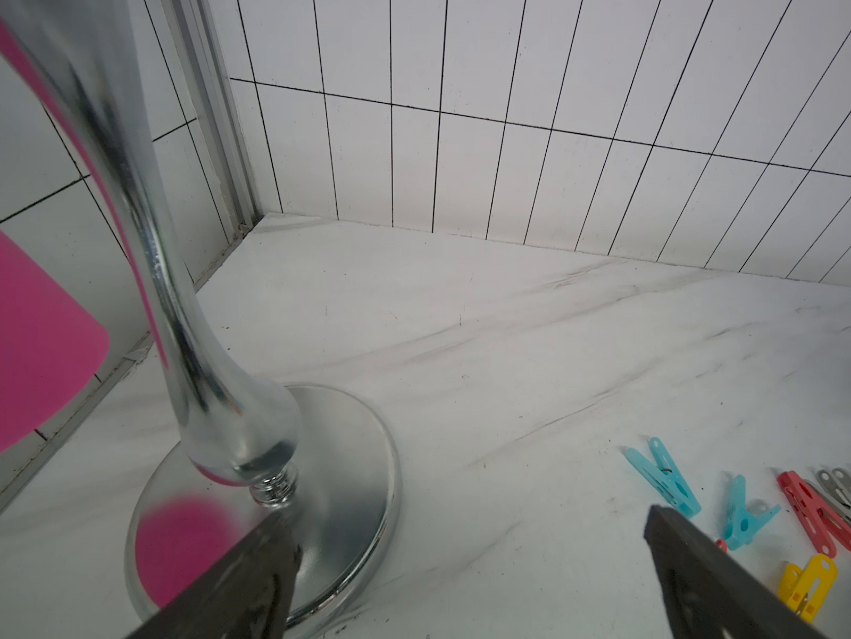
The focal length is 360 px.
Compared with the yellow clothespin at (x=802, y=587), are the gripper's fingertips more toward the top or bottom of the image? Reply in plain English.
The gripper's fingertips are closer to the top edge than the yellow clothespin at (x=802, y=587).
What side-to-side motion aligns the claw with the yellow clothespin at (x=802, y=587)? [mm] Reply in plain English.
To be in line with the yellow clothespin at (x=802, y=587), the fingertips should slide 209 millimetres to the right.
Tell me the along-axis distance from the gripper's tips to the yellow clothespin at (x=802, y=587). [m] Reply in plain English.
Counting only the direction the gripper points, the yellow clothespin at (x=802, y=587) is ahead of the jaw tips by 0.064 metres.
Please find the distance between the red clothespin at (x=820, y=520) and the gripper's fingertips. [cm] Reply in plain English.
Straight-line range from the fingertips to the red clothespin at (x=820, y=520): 31.4 centimetres.
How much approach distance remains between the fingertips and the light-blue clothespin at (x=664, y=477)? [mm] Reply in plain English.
The forward distance from the fingertips along the tool axis to the light-blue clothespin at (x=664, y=477) is 125 millimetres.
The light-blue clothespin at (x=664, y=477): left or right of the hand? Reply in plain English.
In this image, the light-blue clothespin at (x=664, y=477) sits on the gripper's right.
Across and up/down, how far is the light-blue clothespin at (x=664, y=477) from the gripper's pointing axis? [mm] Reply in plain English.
In the gripper's frame, pointing the fingers straight at the light-blue clothespin at (x=664, y=477) calls for a shift of 149 millimetres to the right and 129 millimetres down.
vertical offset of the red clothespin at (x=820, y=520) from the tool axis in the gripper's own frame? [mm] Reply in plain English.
The up/down offset of the red clothespin at (x=820, y=520) from the tool axis, in the end effector's frame, is 148 millimetres down.
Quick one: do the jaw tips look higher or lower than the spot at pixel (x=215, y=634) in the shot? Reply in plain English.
The jaw tips are higher in the shot.
